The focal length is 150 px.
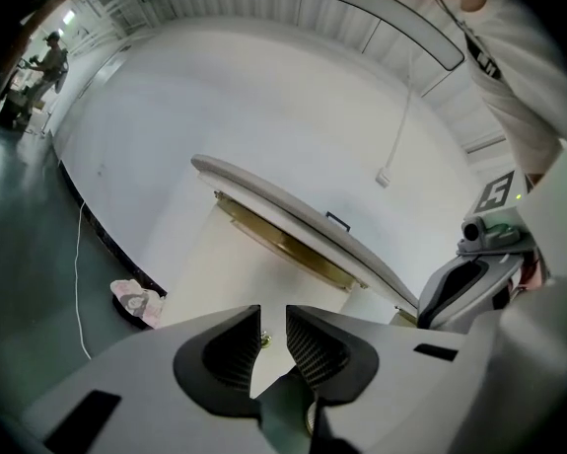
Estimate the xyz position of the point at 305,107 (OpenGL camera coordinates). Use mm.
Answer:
(137, 747, -780)

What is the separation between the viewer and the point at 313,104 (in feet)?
2.58

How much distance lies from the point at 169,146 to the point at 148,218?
458 millimetres

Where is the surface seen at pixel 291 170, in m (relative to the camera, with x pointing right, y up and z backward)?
(0.042, 0.302, -0.761)

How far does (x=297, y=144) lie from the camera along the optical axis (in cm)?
76.8

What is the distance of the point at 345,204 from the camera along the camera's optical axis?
77.9cm

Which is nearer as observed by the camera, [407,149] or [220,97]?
[220,97]

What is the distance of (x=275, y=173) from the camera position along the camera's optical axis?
0.76m

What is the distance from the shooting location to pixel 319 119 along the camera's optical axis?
78.4 centimetres

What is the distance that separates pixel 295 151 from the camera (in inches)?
30.17

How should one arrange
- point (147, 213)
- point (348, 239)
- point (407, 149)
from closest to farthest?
point (348, 239) → point (147, 213) → point (407, 149)

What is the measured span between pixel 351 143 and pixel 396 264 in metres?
0.81

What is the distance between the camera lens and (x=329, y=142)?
0.78 m

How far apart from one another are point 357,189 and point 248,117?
76.1 cm

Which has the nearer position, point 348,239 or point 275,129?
point 348,239

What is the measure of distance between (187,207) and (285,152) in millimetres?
609

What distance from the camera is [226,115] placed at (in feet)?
2.44
